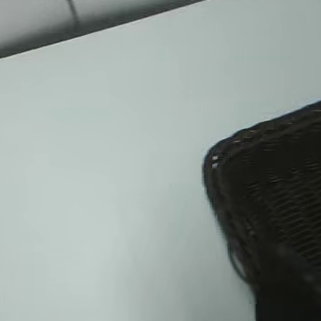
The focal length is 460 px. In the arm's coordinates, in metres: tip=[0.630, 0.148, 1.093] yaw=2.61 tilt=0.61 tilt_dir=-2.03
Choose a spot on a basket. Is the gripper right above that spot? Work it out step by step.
Basket: at (252, 154)
Going straight down, the gripper lands at: (131, 269)
Error right in the image ~ 0.116 m
Error up in the image ~ 0.108 m
Image right, in the arm's axes = (cos(yaw), sin(yaw)) = (cos(2.61), sin(2.61)) = (-0.862, 0.507)
Image up, in the arm's axes = (-sin(yaw), cos(yaw)) = (-0.507, -0.862)
Move = error right * image right + error up * image up = 0.116 * (-0.862, 0.507) + 0.108 * (-0.507, -0.862) = (-0.155, -0.034) m
New position = tip + move = (0.630, 0.148) + (-0.155, -0.034) = (0.475, 0.114) m
Distance to move = sqrt((-0.155)**2 + (-0.034)**2) = 0.159 m
Lined up (within 0.02 m)? 0.159 >= 0.02, so no
